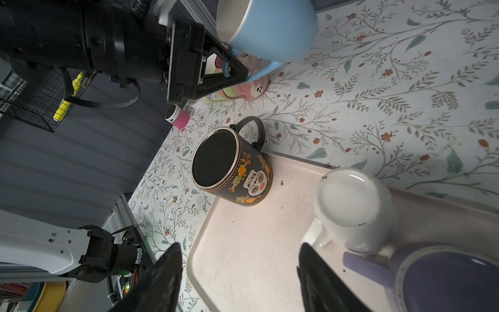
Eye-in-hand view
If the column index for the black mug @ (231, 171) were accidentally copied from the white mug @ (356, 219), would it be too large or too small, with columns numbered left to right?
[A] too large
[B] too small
[A]
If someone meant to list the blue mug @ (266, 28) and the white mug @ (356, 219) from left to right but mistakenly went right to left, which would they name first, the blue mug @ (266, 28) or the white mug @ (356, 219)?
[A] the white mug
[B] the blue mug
[A]
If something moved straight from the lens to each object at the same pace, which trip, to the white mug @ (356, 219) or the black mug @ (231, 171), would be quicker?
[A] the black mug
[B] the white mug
[B]
